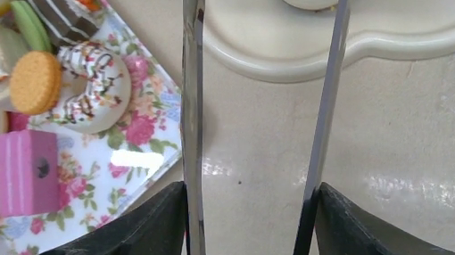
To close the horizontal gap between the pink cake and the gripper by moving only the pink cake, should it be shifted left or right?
Right.

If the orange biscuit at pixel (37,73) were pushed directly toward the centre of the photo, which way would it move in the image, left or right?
Right.

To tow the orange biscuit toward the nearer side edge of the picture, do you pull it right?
No.

